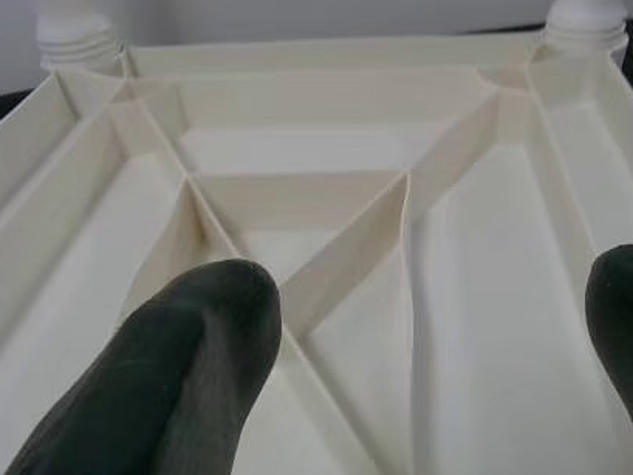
depth of the ribbed underside at <344, 252> - 0.250 m
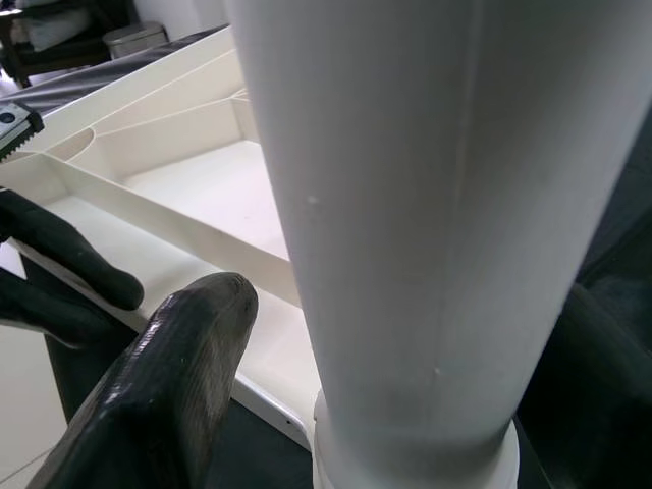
depth of the spot at <533, 149> - 0.040 m
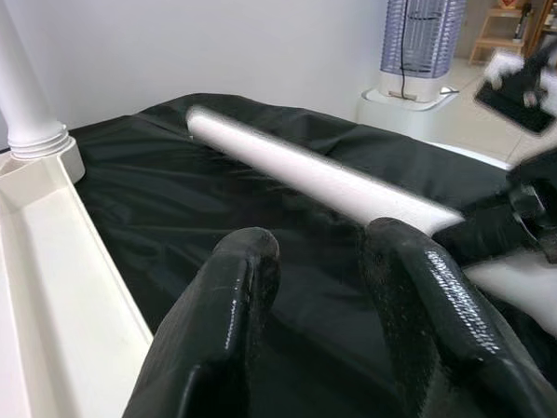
depth of the spot at <151, 368> - 0.060 m
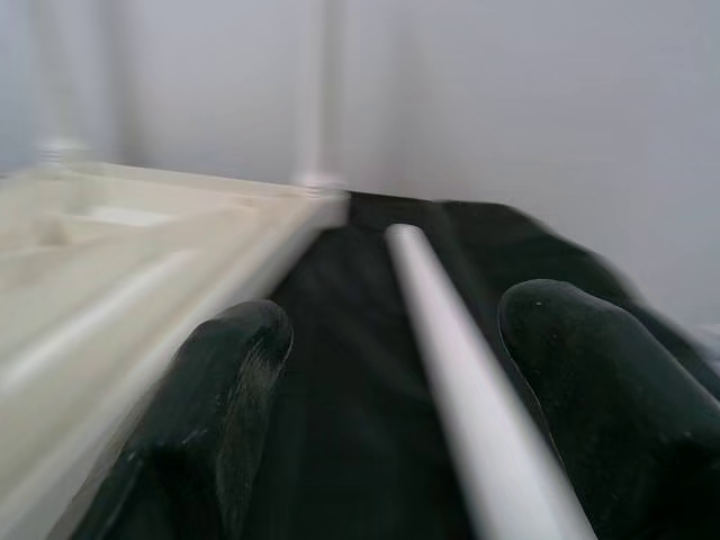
depth of the spot at <603, 485> - 0.067 m
